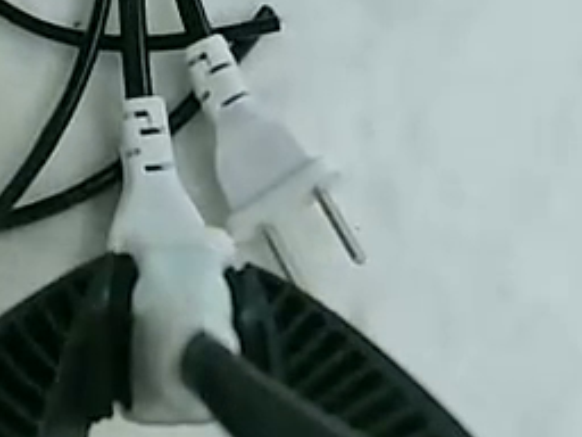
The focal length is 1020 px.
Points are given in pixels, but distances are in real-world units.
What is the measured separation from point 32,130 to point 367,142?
6.9cm

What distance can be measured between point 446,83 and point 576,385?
6.6 centimetres

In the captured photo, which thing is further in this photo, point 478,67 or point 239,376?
point 478,67

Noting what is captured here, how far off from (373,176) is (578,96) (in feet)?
0.154

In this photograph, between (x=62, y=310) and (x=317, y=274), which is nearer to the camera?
(x=62, y=310)

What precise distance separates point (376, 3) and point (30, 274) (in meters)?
0.092

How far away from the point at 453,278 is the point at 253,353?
0.313ft

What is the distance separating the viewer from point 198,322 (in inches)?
4.83

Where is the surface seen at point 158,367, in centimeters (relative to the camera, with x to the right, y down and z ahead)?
(-1.6, 1.8, 12.3)

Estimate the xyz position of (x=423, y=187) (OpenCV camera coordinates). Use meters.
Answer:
(0.027, -0.006, 0.211)

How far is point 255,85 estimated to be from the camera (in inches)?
8.38

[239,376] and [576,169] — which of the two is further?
[576,169]

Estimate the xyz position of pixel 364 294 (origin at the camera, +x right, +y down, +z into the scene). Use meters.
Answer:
(0.015, 0.015, 0.204)

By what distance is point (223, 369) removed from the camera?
104 mm

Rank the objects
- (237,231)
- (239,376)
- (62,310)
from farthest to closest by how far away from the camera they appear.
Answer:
(237,231)
(62,310)
(239,376)

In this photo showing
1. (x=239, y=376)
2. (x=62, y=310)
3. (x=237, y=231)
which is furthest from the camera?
(x=237, y=231)

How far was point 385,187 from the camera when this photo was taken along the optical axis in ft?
0.690

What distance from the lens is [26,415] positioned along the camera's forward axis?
10.2cm

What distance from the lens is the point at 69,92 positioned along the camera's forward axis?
204 millimetres

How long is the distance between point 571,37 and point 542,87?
0.045 feet

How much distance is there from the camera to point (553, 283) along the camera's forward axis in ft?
0.681

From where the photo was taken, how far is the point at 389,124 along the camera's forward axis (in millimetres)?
214

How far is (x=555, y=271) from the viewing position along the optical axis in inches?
8.19
